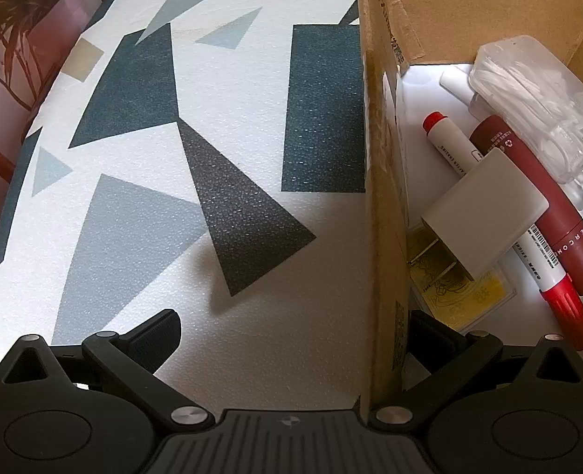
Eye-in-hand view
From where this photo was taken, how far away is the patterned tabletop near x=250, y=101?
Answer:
Around 22 cm.
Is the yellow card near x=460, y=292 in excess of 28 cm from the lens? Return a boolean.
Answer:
False
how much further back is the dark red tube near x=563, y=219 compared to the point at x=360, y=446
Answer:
7 cm.
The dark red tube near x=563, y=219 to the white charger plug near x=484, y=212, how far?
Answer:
~5 cm
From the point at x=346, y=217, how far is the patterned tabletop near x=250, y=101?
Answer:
Around 11 cm.
